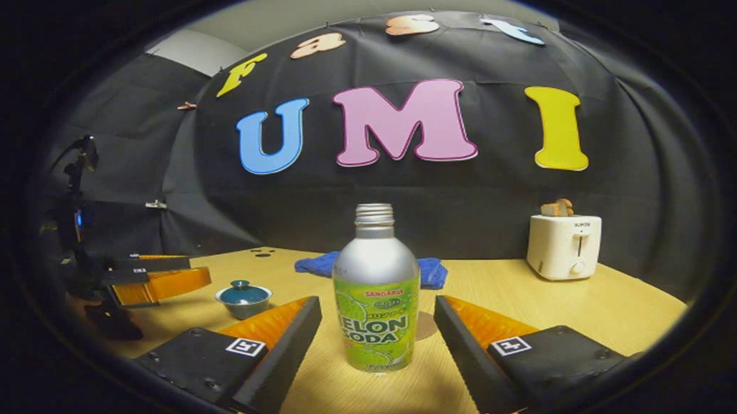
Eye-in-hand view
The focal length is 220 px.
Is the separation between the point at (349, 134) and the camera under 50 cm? No
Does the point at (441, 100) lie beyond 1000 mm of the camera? No
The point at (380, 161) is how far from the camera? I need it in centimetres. 61 cm
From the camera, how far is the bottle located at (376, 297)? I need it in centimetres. 14 cm
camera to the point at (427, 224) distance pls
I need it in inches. 23 in
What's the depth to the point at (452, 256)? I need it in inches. 23 in
